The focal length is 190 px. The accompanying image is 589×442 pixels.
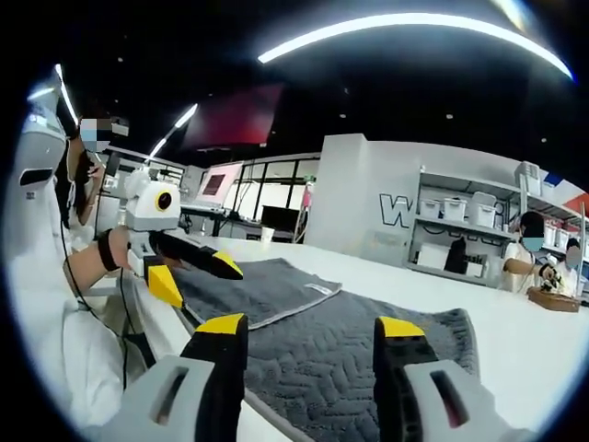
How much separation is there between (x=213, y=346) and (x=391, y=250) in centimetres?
214.2

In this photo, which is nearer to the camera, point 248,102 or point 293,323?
point 293,323

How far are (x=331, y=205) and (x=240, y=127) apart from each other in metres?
2.339

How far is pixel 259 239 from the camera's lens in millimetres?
2649

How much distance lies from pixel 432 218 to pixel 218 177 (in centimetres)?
209.1

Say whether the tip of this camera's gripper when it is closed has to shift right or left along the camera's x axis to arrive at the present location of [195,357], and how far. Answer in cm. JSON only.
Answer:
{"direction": "left", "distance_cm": 5.7}

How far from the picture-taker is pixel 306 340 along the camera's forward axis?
191 millimetres

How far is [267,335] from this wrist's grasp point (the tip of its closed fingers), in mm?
97

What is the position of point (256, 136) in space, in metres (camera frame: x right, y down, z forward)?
(-0.211, -0.402, 0.744)

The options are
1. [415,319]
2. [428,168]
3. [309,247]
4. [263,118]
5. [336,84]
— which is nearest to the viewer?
[415,319]

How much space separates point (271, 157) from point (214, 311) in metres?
5.144

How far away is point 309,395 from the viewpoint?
107mm

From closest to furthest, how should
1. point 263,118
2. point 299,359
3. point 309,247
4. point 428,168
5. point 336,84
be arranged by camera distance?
point 299,359, point 263,118, point 309,247, point 336,84, point 428,168

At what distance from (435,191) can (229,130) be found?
8.700 feet

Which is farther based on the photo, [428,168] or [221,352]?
[428,168]

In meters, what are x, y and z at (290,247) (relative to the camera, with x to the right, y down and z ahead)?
(-0.084, 0.091, 1.057)

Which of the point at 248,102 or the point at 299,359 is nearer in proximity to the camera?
the point at 299,359

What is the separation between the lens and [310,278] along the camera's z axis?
1.431ft

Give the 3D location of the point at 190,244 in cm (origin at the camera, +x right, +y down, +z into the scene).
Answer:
(-14.8, 1.8, 21.9)

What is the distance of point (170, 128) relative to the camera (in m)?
3.373

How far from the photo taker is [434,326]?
248 mm

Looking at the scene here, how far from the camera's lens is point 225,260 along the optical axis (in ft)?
0.727

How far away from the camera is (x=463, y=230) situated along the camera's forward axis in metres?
2.041

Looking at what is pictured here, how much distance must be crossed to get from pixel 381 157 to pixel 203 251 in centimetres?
317.2

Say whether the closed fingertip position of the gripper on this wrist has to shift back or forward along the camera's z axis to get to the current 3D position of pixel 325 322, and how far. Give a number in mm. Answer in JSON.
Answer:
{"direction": "forward", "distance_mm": 116}

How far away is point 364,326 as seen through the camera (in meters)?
0.246

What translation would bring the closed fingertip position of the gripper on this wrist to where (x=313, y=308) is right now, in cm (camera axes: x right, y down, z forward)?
(0.1, 6.6, 16.0)
